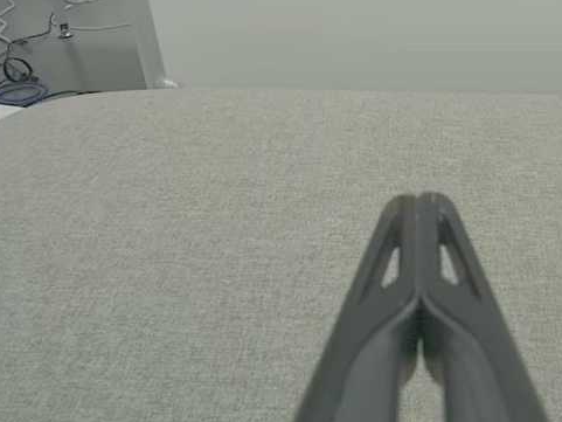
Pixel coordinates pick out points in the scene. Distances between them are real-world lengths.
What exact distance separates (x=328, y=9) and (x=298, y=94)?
0.228 m

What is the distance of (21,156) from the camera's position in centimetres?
43.6

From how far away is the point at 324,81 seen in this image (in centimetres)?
71.6

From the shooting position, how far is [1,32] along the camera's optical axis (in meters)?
1.759

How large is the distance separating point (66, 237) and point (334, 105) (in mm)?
209

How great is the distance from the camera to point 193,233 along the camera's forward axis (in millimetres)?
328

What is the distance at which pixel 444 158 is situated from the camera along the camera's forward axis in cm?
35.5

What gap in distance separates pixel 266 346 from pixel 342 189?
11.6cm

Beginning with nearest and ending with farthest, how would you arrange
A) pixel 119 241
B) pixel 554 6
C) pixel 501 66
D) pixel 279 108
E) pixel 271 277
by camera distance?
1. pixel 271 277
2. pixel 119 241
3. pixel 279 108
4. pixel 554 6
5. pixel 501 66

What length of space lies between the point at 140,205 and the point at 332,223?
11.6 cm

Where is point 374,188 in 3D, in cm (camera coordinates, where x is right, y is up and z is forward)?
(5.6, 1.3, 33.7)

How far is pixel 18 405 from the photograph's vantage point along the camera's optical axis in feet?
0.853

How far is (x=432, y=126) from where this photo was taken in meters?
0.394

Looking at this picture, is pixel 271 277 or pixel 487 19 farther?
pixel 487 19

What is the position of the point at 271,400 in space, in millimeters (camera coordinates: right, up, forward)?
(-3, -76, 240)

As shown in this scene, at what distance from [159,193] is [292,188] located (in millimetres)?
80

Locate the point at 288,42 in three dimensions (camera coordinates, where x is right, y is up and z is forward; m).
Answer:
(0.010, 0.207, 0.697)

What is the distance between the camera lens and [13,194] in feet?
1.279

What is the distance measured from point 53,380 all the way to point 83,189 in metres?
0.144

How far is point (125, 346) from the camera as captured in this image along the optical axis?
0.274 m

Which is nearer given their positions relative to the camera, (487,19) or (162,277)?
(162,277)

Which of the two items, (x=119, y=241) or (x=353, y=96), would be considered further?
(x=353, y=96)

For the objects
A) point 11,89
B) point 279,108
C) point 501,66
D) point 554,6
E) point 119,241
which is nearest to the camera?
point 119,241
